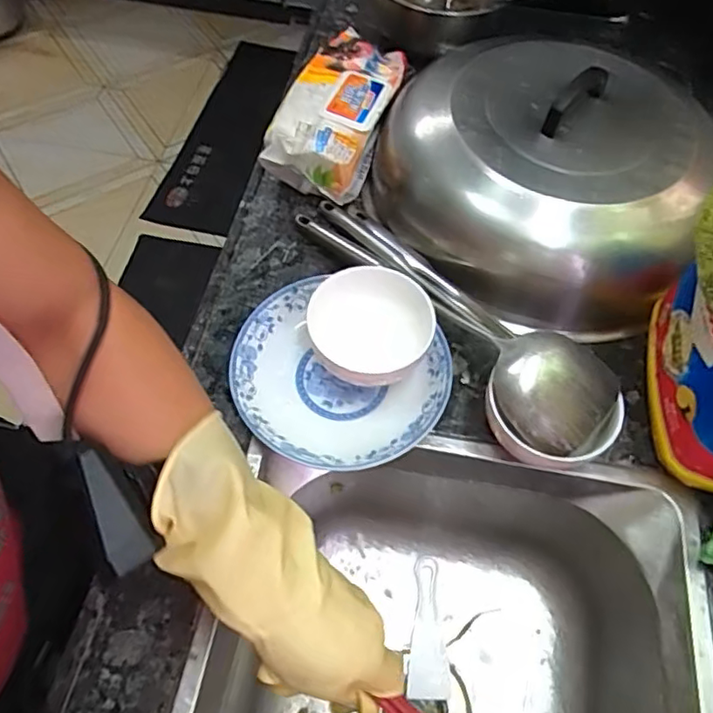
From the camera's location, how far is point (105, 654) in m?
0.448

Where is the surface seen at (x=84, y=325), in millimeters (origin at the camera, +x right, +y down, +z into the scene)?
(-154, -18, 338)

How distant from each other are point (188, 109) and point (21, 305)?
1.893m

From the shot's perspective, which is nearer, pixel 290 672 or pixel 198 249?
pixel 290 672

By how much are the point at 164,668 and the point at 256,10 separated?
2.105 m

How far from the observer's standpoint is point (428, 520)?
0.650 m

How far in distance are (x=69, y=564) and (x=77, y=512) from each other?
47mm

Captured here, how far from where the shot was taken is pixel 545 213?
0.551 metres

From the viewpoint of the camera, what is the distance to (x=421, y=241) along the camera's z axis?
0.618 m

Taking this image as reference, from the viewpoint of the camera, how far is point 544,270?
0.563 metres

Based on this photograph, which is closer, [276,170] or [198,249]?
[276,170]

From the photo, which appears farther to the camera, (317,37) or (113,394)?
(317,37)

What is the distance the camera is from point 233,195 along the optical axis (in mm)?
1726

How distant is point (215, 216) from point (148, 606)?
1.414 meters

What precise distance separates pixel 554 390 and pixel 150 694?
38.0 centimetres

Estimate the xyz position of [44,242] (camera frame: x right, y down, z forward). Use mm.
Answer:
(-164, -61, 314)

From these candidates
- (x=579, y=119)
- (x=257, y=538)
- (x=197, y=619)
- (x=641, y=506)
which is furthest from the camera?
(x=579, y=119)

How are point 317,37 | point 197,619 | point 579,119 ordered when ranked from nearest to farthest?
point 197,619, point 579,119, point 317,37

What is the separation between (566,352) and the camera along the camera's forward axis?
49.8cm

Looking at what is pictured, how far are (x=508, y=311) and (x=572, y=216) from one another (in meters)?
0.112

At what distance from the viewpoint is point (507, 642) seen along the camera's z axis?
2.122ft

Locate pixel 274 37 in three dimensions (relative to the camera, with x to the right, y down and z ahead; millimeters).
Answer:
(-277, -1084, 1965)

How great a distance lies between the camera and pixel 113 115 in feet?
6.252
